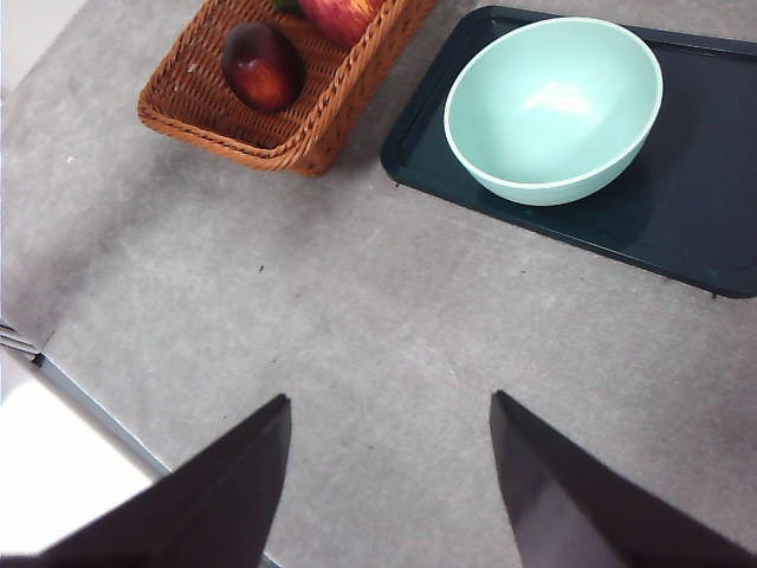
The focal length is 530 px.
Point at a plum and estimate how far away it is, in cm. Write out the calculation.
Pixel: (263, 65)
Opposite edges: (234, 94), (289, 39)
Size in pixels = sqrt((289 - 234)^2 + (94 - 39)^2) = 78 px
True size: about 6.2 cm
Depth = focal length * true size / size in pixels = 530 * 6.2 / 78 = 42.1 cm
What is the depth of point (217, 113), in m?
0.477
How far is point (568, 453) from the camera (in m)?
0.091
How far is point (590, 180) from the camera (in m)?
0.286
